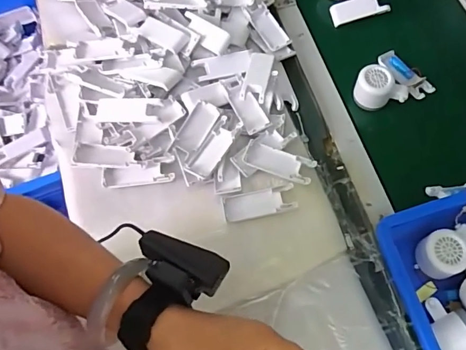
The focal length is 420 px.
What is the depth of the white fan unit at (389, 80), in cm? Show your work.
Endpoints: (353, 100), (429, 82)
Actual span: about 12.7 cm
Apparent span = sqrt((429 - 353)^2 + (100 - 82)^2) = 78 px
Distance from the camera = focal length * actual span / apparent span = 420 * 12.7 / 78 = 68.4 cm
